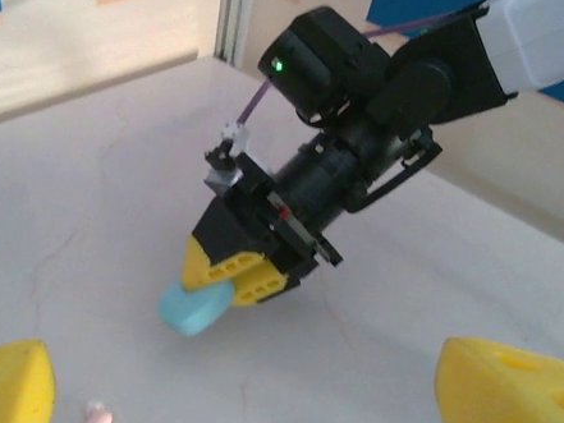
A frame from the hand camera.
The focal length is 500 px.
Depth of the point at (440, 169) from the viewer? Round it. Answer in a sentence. It's roughly 30 in from the lens.
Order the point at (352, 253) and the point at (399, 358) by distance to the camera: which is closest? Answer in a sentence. The nearer one is the point at (399, 358).
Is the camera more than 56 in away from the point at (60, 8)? no
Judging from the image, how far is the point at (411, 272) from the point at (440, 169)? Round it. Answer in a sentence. They're about 11 in apart.
